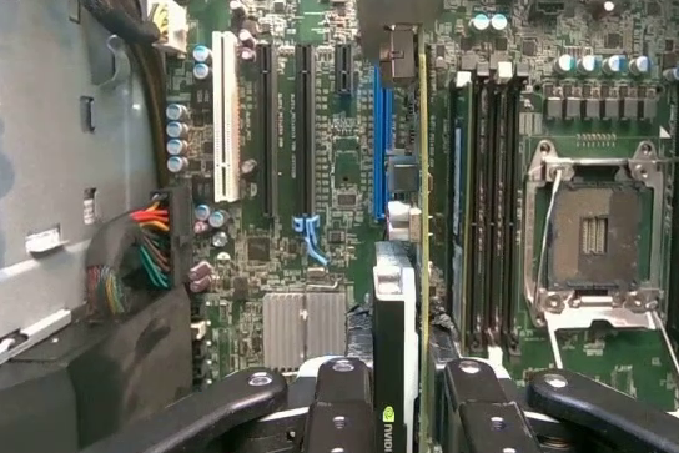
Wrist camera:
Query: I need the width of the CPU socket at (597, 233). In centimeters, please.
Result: approximately 7.8 centimeters
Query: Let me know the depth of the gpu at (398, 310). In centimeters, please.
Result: approximately 12.0 centimeters
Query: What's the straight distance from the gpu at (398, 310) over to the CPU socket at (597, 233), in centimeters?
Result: approximately 18.8 centimeters
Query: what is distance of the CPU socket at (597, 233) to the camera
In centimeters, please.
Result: approximately 26.8 centimeters
